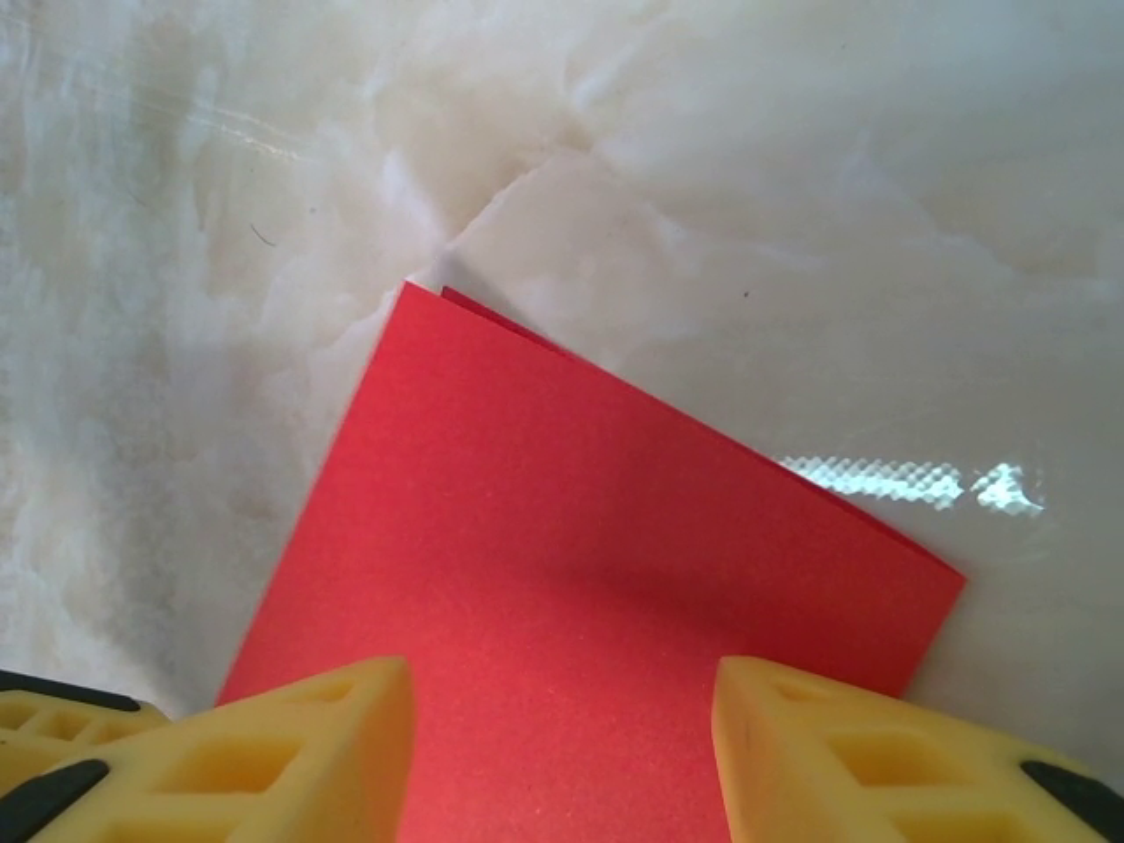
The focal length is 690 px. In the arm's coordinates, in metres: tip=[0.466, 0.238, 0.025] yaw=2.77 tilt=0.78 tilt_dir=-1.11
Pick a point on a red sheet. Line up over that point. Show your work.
Red sheet: at (520, 525)
Spot straight below the gripper: (612, 668)
Error right in the image ≈ -0.016 m
Error up in the image ≈ 0.021 m
Image right, in the arm's axes = (cos(yaw), sin(yaw)) = (cos(2.77), sin(2.77)) = (-0.932, 0.363)
Image up, in the arm's axes = (-sin(yaw), cos(yaw)) = (-0.363, -0.932)
Move = error right · image right + error up · image up = -0.016 · (-0.932, 0.363) + 0.021 · (-0.363, -0.932) = (0.007, -0.025) m
Target = tip + move = (0.466, 0.238) + (0.007, -0.025) = (0.473, 0.213) m
Length of the move = √(0.007² + (-0.025)²) = 0.026 m
Lined up before moving (within 0.02 m)? 0.026 ≥ 0.02, so no
